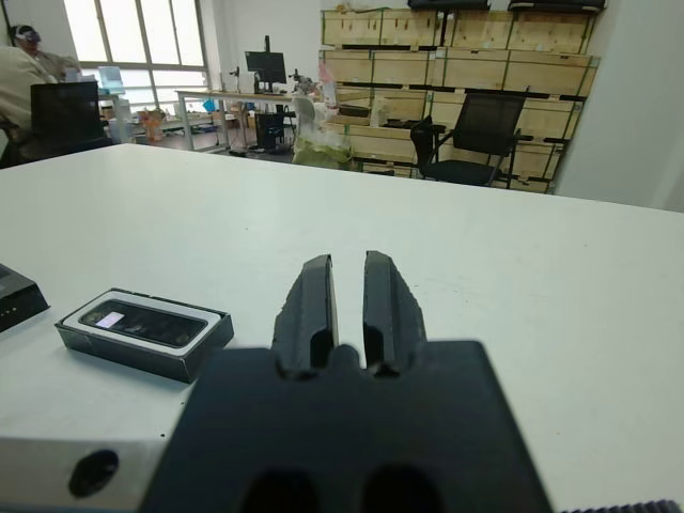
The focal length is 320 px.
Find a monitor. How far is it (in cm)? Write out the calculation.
Position in the image: (269, 63)
Edge pixels: (248, 67), (284, 67)
Apparent span = 284 - 248 = 36 px
Physical span: about 39.0 cm
Depth = focal length * physical span / apparent span = 320 * 39.0 / 36 = 346.7 cm
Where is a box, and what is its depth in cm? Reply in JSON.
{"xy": [165, 337], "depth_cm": 20.6}
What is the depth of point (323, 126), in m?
2.497
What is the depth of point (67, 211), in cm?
43.4
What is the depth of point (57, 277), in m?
0.298
